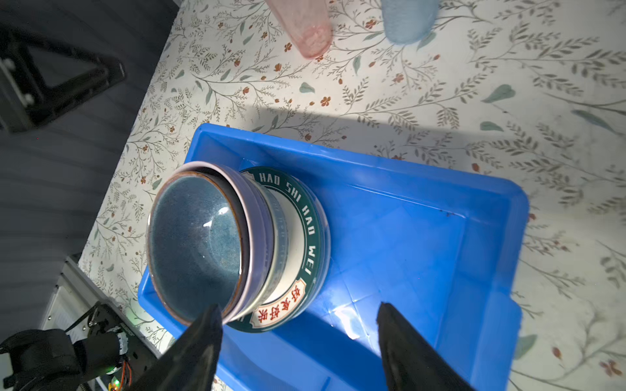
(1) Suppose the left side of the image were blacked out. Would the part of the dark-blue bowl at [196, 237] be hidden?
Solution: yes
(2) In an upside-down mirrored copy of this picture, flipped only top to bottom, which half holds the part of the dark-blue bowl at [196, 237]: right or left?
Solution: left
